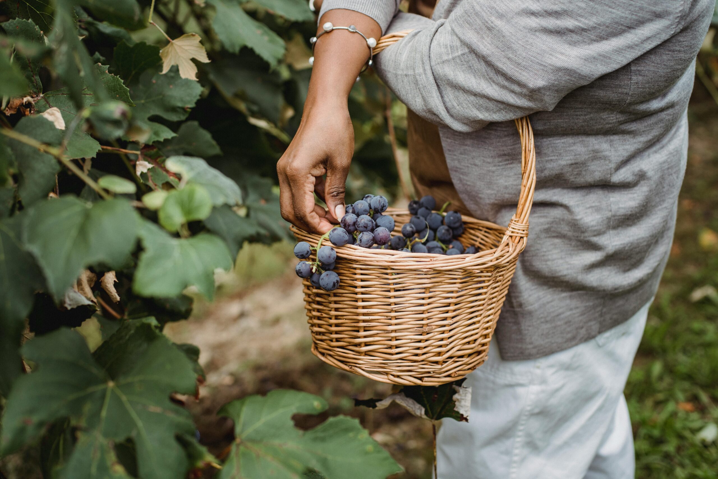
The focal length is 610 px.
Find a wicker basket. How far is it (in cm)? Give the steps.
Position in the image: (419, 298)
Opposite edges: (324, 361), (527, 225)
Apparent size = √((527 − 324)² + (361 − 225)²) = 244 px
Real size ≈ 28.7 cm
Depth = focal length × real size ÷ apparent size = 610 × 28.7 ÷ 244 = 71.8 cm
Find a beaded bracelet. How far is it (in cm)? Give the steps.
Position in the image: (348, 29)
Opposite edges: (312, 36), (372, 51)
Apparent size = √((372 − 312)² + (51 − 36)²) = 62 px
Real size ≈ 8.0 cm
Depth = focal length × real size ÷ apparent size = 610 × 8.0 ÷ 62 = 78.7 cm
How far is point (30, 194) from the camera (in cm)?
54.5
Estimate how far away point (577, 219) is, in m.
0.823
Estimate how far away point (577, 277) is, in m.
0.855
